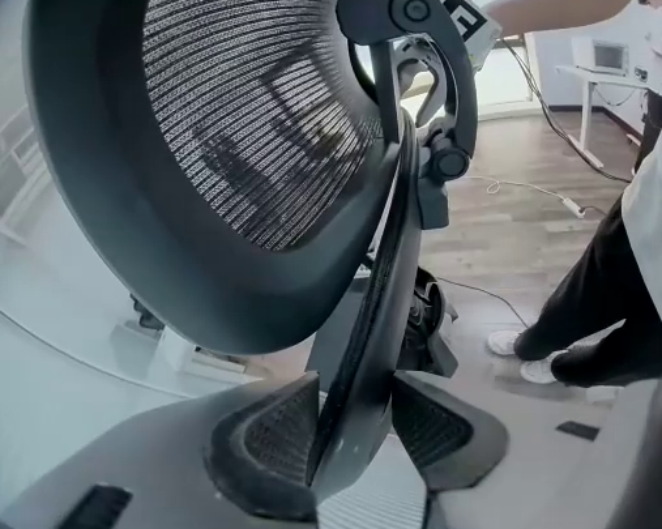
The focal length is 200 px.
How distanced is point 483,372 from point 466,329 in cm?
26.2

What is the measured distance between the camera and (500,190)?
1263mm

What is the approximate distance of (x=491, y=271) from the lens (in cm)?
101.9

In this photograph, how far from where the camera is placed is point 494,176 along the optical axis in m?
1.367

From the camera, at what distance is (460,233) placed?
51.41 inches

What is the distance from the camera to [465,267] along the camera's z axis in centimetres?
114.4

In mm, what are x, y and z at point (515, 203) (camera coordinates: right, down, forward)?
(1419, -513, 1131)

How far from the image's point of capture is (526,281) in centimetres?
84.7

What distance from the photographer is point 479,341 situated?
33.75 inches

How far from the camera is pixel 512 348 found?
0.721m

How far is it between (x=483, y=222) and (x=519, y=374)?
1084 millimetres

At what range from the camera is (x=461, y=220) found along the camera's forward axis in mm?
1355

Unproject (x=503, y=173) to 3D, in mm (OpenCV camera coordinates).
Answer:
(1540, -876, 1324)

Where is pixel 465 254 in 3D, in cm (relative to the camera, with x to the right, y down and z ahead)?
(93.8, -8.5, 119.4)
